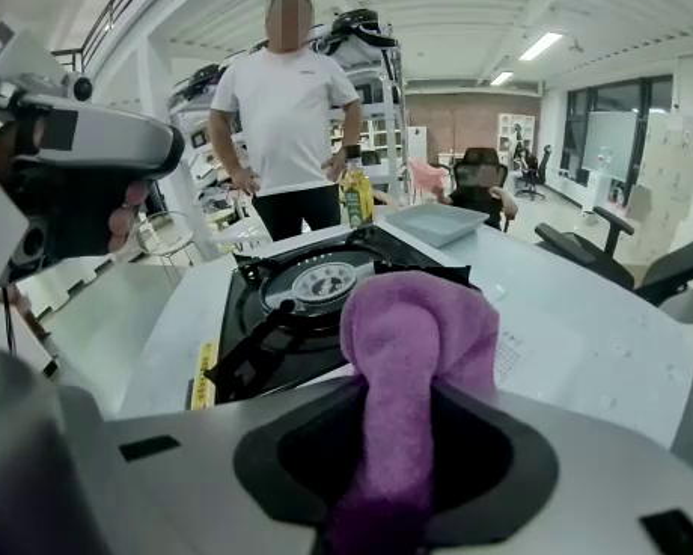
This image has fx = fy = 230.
(1) Let me know whether the surface at (580, 189) is farther from the camera than 100 cm.
Solution: Yes.
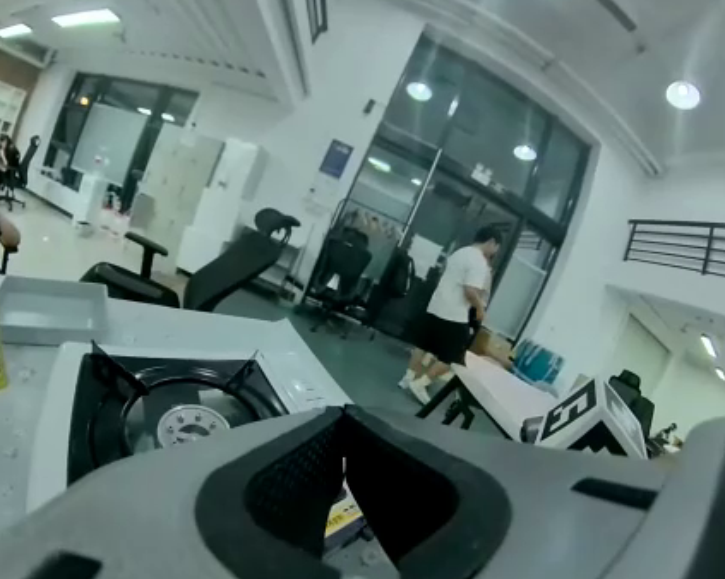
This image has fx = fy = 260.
(2) Let me know whether the surface at (422, 257) is farther from the camera than 840 cm.
Solution: No.
